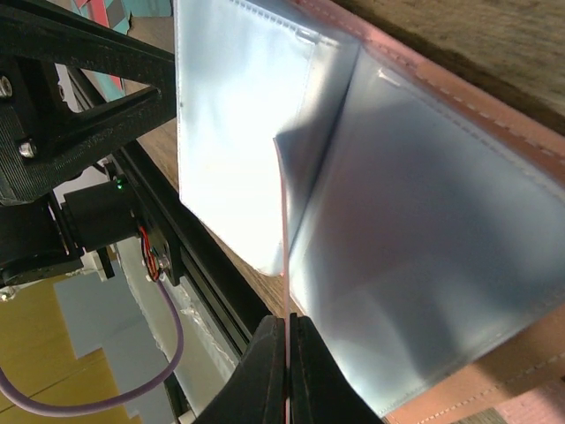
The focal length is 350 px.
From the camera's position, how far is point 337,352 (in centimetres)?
11.9

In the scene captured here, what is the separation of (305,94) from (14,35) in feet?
0.292

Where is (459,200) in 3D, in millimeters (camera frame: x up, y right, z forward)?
(2, 36, 69)

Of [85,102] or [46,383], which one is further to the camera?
[46,383]

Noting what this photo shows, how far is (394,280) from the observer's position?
0.089 meters

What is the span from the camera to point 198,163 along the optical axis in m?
0.139

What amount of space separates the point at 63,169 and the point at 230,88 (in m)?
0.071

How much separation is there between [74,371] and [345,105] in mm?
3992

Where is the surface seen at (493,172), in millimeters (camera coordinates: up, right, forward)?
(7, 39, 63)

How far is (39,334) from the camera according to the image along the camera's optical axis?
340.8 centimetres

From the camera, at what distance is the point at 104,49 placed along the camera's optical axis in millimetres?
116

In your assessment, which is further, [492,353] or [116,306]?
[116,306]

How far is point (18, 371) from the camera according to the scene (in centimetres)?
316.6

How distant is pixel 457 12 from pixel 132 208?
0.329m

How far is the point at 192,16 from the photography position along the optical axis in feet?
0.346

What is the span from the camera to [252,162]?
0.379 ft

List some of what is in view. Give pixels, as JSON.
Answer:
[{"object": "thin red credit card", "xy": [287, 301]}]

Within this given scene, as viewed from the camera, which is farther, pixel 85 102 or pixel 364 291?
pixel 85 102
